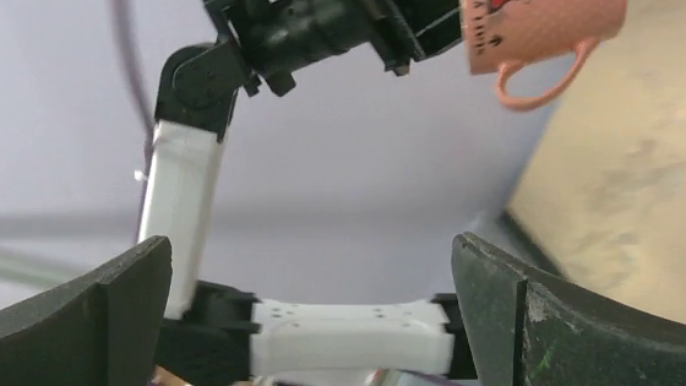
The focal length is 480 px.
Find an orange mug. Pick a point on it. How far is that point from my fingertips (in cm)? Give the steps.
Where the fingertips would meet: at (310, 242), depth: about 15.0 cm
Orange mug: at (531, 10), depth: about 27.4 cm
Ahead = object depth - fingertip depth = 27.4 - 15.0 = 12.4 cm
Right of the fingertips: about 12.6 cm
Down from the fingertips: about -12.0 cm
Total distance = sqrt(ahead^2 + right^2 + down^2) = sqrt(12.4^2 + 12.6^2 + (-12.0)^2) = 21.4 cm
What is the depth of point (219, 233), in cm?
76.9
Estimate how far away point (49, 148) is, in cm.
68.9
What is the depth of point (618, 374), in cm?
6.7
